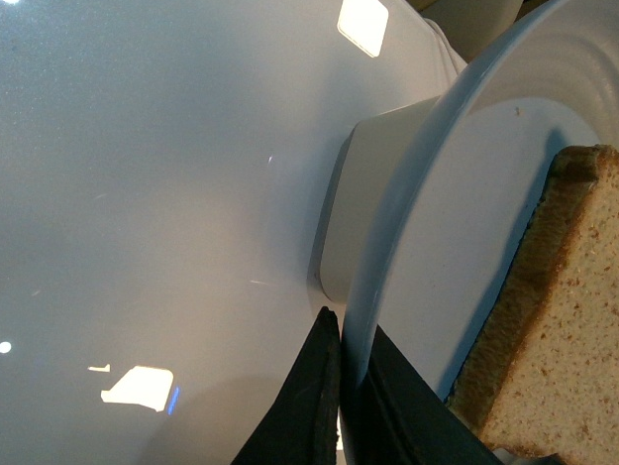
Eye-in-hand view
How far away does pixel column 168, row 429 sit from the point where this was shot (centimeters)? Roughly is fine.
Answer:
~38 cm
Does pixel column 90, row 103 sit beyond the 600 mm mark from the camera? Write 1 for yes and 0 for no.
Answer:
0
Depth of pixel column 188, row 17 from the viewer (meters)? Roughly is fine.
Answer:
~0.41 m
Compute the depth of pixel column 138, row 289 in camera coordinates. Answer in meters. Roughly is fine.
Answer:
~0.37 m
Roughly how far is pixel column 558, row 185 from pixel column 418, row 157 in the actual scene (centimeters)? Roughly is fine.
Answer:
~10 cm
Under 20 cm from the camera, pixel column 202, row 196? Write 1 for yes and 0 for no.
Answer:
0
